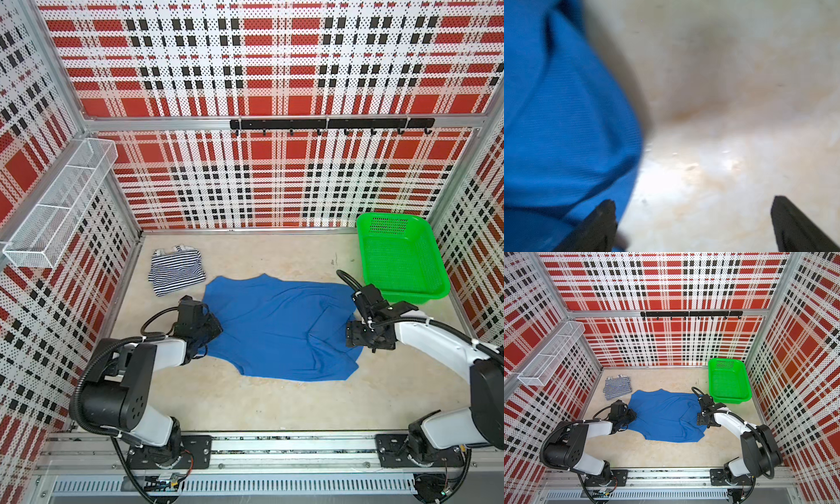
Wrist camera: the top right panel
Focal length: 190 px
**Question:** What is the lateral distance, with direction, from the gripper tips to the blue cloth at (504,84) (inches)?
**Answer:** left: 4.6

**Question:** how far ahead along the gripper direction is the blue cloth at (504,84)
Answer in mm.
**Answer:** 51

